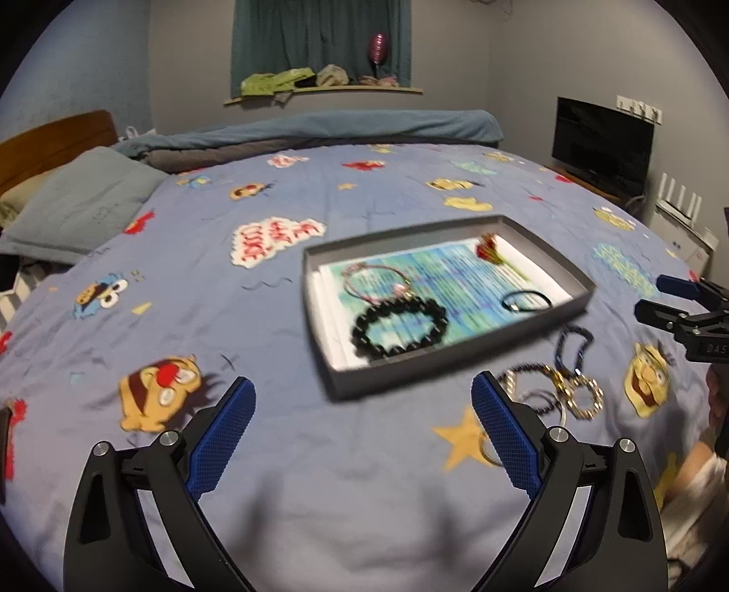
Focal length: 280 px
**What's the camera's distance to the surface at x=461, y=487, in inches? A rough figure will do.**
6 inches.

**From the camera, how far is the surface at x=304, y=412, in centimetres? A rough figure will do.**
19 centimetres.

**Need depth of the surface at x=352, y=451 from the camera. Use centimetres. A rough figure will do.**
17 centimetres.

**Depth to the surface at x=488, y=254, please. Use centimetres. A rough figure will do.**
34 centimetres.

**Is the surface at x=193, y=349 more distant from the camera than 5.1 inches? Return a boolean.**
True

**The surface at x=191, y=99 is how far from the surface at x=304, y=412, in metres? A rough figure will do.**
2.46 metres.

